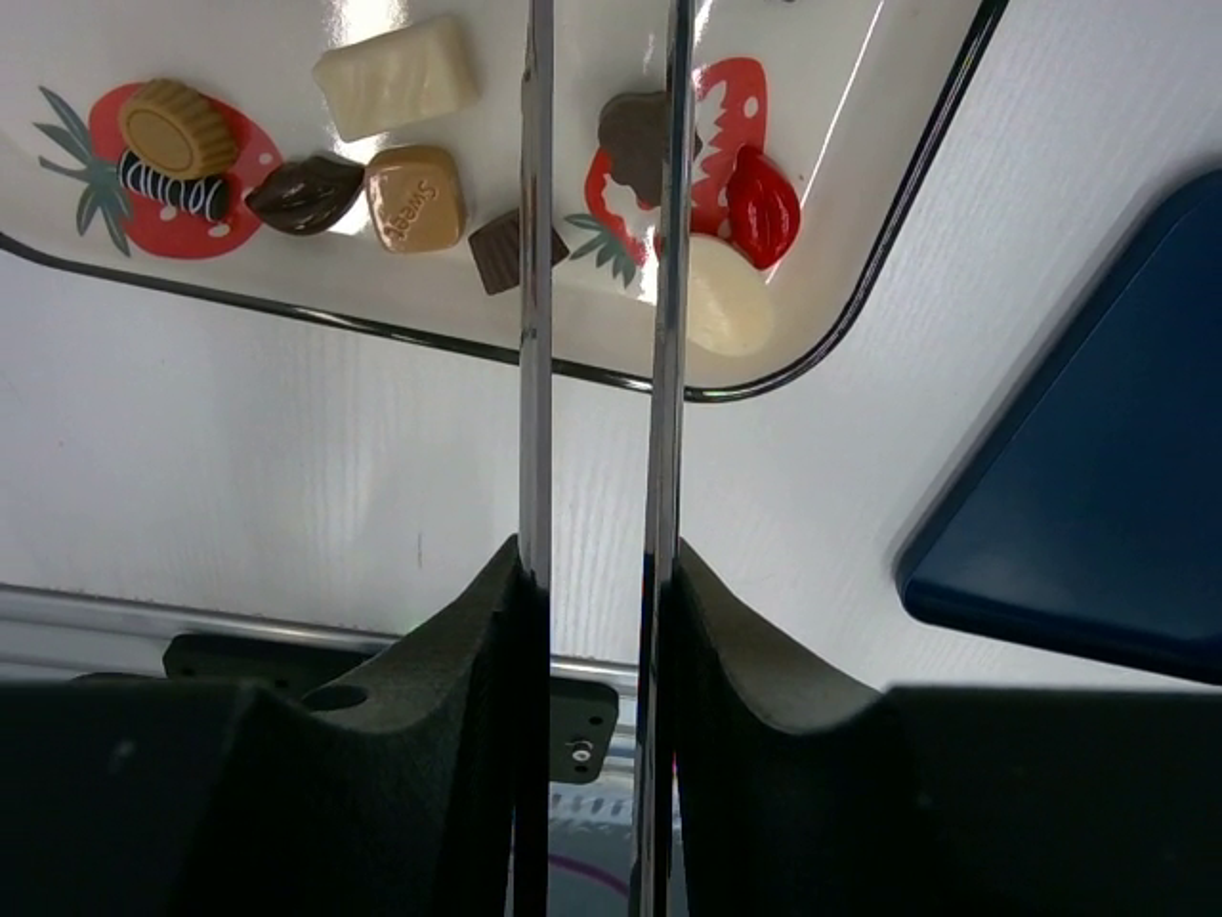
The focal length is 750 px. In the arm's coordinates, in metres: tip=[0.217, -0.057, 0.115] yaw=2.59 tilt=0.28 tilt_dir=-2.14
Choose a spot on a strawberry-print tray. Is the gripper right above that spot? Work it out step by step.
Strawberry-print tray: at (846, 86)
Where the gripper would land: (597, 342)
Gap right in the image ~ 0.065 m
Gap up in the image ~ 0.072 m
Image right, in the arm's axes = (cos(yaw), sin(yaw)) = (cos(2.59), sin(2.59)) = (-0.852, 0.524)
Image up, in the arm's axes = (-sin(yaw), cos(yaw)) = (-0.524, -0.852)
Move = gap right * image right + gap up * image up = 0.065 * (-0.852, 0.524) + 0.072 * (-0.524, -0.852) = (-0.093, -0.027) m
Target = tip + move = (0.217, -0.057) + (-0.093, -0.027) = (0.124, -0.084) m
Length of the move = sqrt((-0.093)**2 + (-0.027)**2) = 0.097 m
Lined up (within 0.02 m)? 0.097 >= 0.02, so no
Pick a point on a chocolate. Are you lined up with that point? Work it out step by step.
Chocolate: at (302, 199)
Where the gripper would land: (597, 342)
Gap right in the image ~ -0.078 m
Gap up in the image ~ 0.045 m
Image right, in the arm's axes = (cos(yaw), sin(yaw)) = (cos(2.59), sin(2.59)) = (-0.852, 0.524)
Image up, in the arm's axes = (-sin(yaw), cos(yaw)) = (-0.524, -0.852)
Move = gap right * image right + gap up * image up = -0.078 * (-0.852, 0.524) + 0.045 * (-0.524, -0.852) = (0.043, -0.079) m
Target = tip + move = (0.217, -0.057) + (0.043, -0.079) = (0.260, -0.136) m
Length of the move = sqrt(0.043**2 + (-0.079)**2) = 0.090 m
Lined up (within 0.02 m)? 0.090 >= 0.02, so no
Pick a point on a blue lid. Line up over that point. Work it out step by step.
Blue lid: at (1075, 539)
Where the gripper would land: (597, 342)
Gap right in the image ~ 0.187 m
Gap up in the image ~ -0.088 m
Image right, in the arm's axes = (cos(yaw), sin(yaw)) = (cos(2.59), sin(2.59)) = (-0.852, 0.524)
Image up, in the arm's axes = (-sin(yaw), cos(yaw)) = (-0.524, -0.852)
Move = gap right * image right + gap up * image up = 0.187 * (-0.852, 0.524) + (-0.088) * (-0.524, -0.852) = (-0.113, 0.173) m
Target = tip + move = (0.217, -0.057) + (-0.113, 0.173) = (0.104, 0.116) m
Length of the move = sqrt((-0.113)**2 + 0.173**2) = 0.207 m
Already lined up (within 0.02 m)? 0.207 >= 0.02, so no
